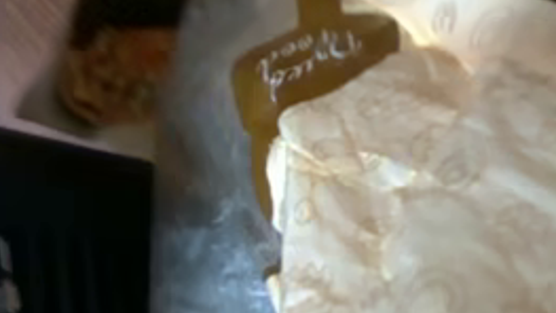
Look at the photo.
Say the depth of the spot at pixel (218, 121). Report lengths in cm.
Roughly 12.6 centimeters.
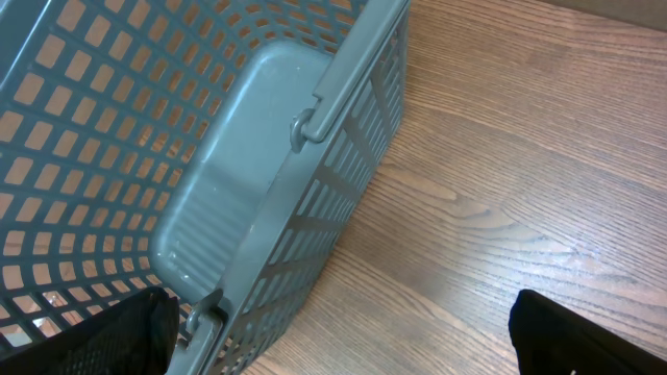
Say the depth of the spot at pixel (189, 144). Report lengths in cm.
Roughly 44.8 centimeters.
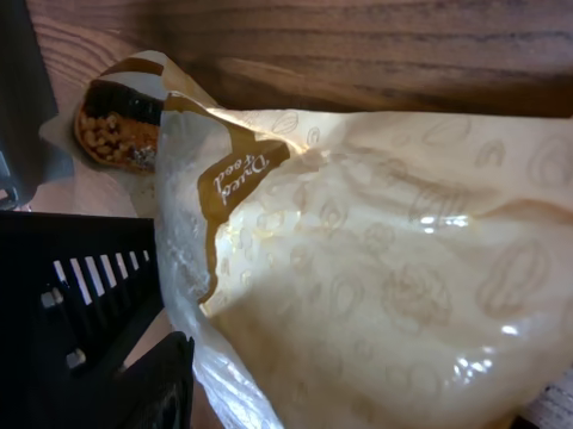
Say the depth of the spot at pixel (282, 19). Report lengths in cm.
Roughly 11.0 centimeters.
